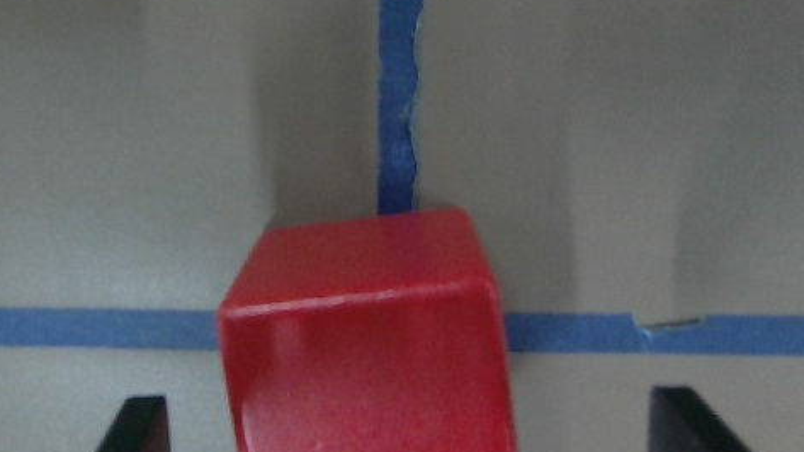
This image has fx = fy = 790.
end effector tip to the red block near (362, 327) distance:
4 cm.
